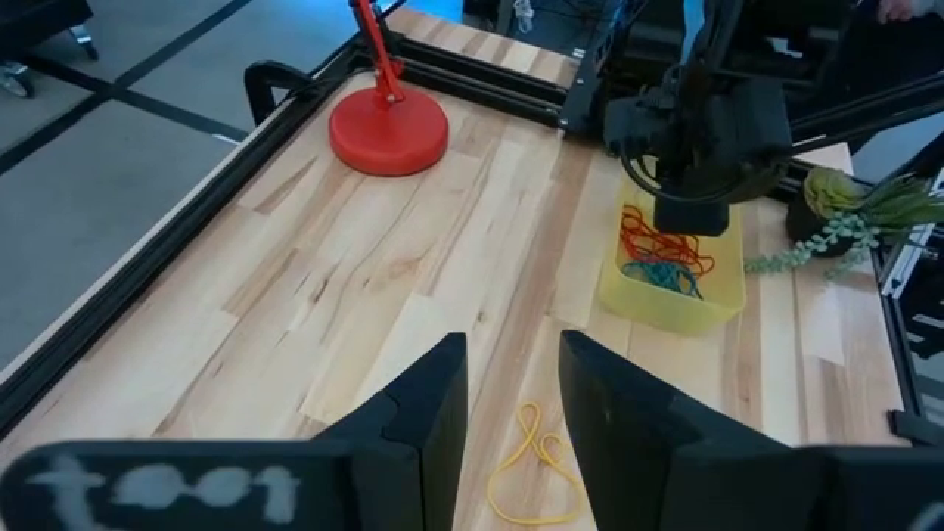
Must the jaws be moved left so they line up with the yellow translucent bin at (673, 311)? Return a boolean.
False
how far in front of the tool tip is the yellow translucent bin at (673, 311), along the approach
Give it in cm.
~32.3cm
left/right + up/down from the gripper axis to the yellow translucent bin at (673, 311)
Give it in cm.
Right by 18.0cm / down by 13.9cm
